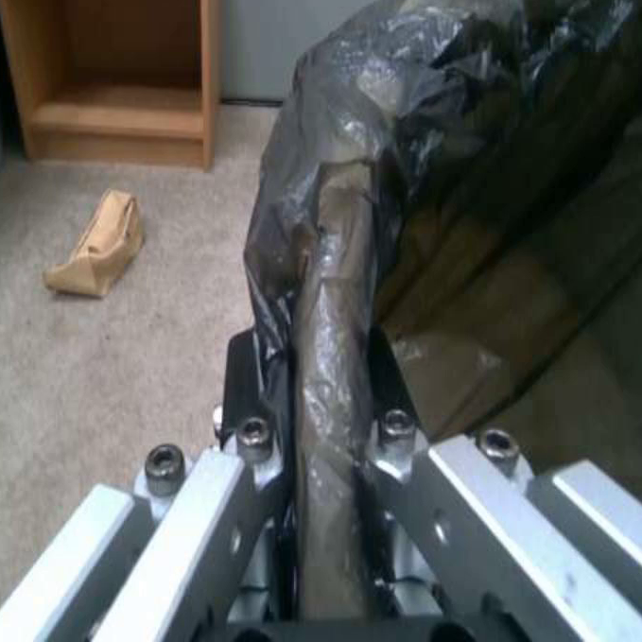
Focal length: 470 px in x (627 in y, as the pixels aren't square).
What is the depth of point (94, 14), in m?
1.138
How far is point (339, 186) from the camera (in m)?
0.131
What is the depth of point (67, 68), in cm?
114.4
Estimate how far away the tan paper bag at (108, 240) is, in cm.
71.6
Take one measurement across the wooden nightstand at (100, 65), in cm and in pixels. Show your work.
Physical size ≈ 40.3 cm
Opposite edges: (10, 65), (216, 65)
Apparent size = 216 - 10 = 206 px
